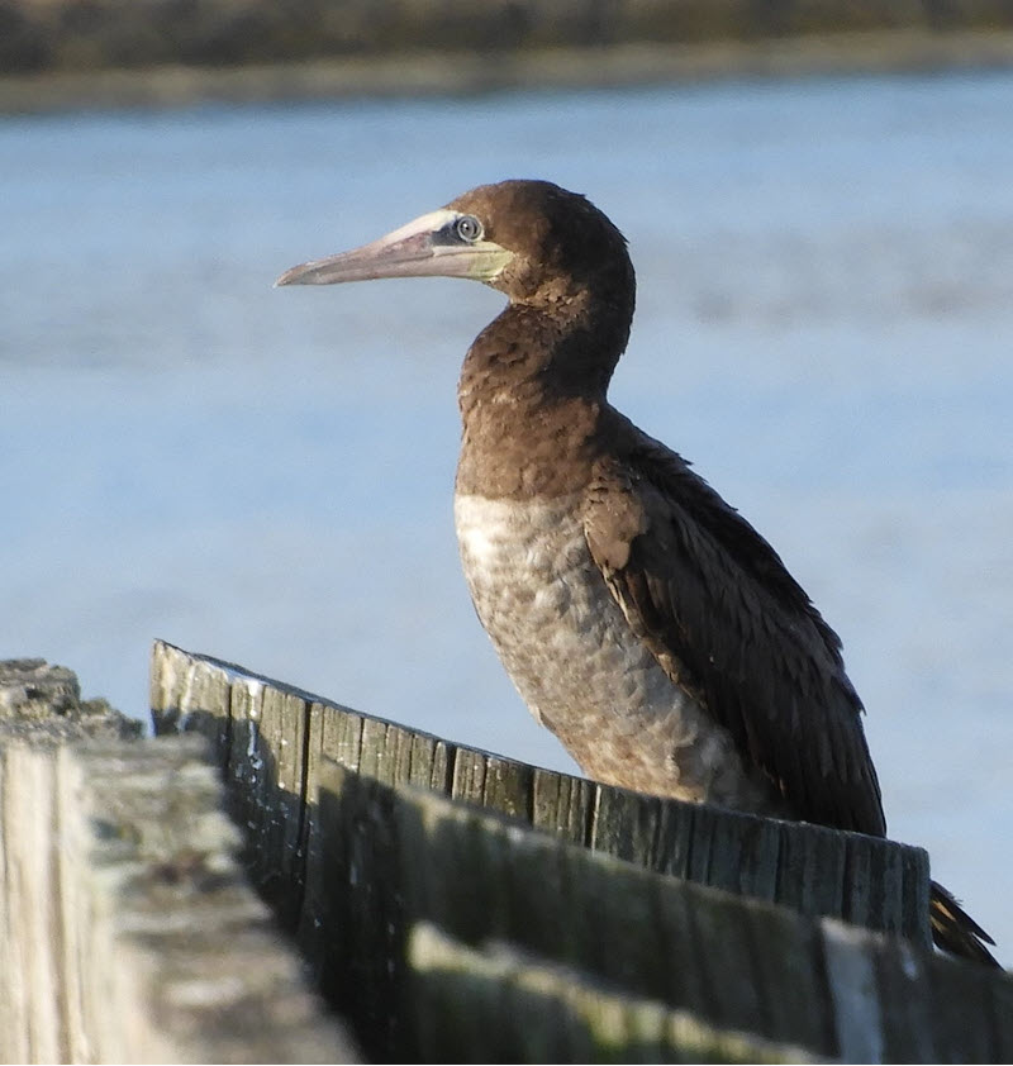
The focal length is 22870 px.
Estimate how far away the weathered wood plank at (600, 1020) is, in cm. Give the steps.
Edge pixels: (407, 948), (823, 1059)
Actual size ≈ 13.6 cm
Size in pixels = √((823 − 407)² + (1059 − 948)²) = 431 px
Distance from the camera = focal length × actual size ÷ size in pixels = 22870 × 13.6 ÷ 431 = 721.7 cm
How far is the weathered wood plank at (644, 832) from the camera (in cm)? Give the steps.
Edge pixels: (155, 730), (928, 945)
Actual size ≈ 39.6 cm
Size in pixels = √((928 − 155)² + (945 − 730)²) = 802 px
Distance from the camera = focal length × actual size ÷ size in pixels = 22870 × 39.6 ÷ 802 = 1129.2 cm
